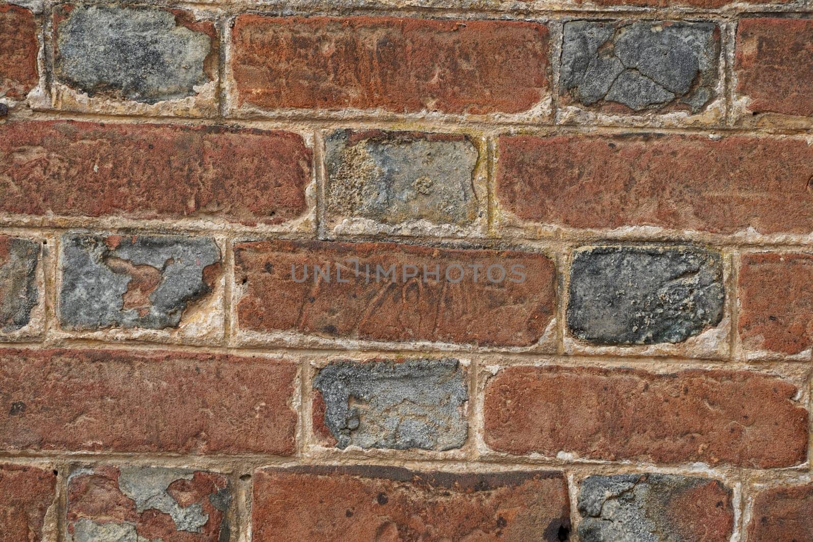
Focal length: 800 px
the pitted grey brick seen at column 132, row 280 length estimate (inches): 4.2
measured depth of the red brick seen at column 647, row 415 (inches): 21.1
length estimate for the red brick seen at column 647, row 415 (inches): 8.4
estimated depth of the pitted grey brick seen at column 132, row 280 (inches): 21.1
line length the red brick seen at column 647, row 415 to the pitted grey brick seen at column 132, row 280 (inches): 14.0
